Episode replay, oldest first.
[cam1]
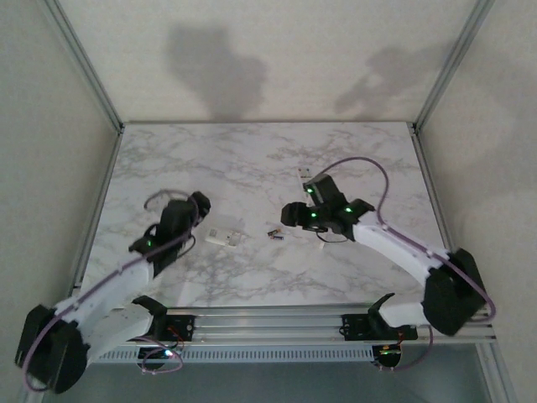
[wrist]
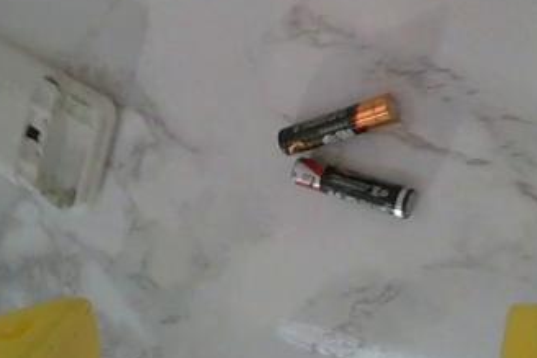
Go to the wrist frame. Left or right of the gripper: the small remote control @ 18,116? left
